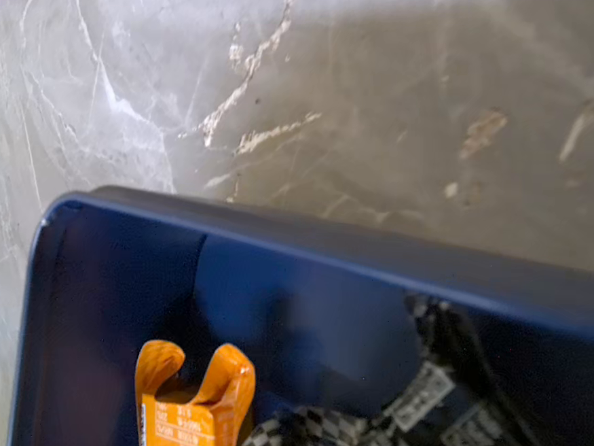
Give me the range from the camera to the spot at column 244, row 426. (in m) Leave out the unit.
0.117
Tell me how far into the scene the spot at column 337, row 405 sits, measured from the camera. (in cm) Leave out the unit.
12.0
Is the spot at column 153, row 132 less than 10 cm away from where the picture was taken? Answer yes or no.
no
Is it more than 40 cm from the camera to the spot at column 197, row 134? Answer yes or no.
no
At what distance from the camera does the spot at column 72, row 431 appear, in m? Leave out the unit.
0.117
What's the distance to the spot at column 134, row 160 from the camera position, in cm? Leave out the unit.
17.6
